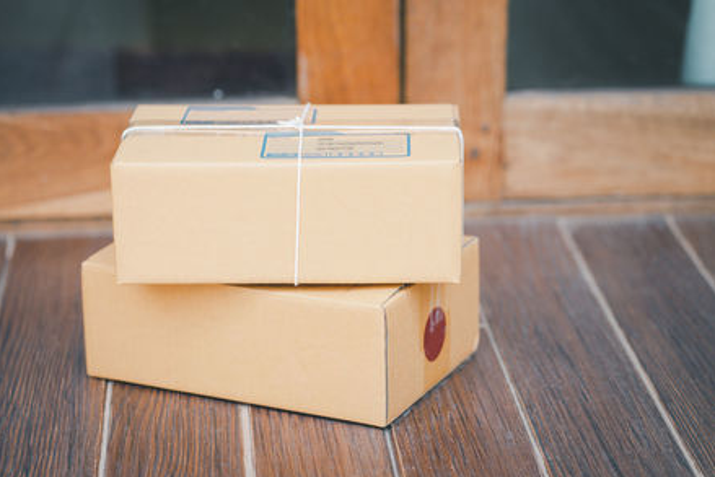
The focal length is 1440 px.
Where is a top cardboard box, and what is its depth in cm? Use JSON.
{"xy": [287, 199], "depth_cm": 100.6}
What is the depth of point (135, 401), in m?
1.092
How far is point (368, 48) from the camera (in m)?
1.348
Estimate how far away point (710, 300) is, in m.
1.243
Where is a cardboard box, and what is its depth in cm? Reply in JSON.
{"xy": [284, 339], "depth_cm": 104.6}
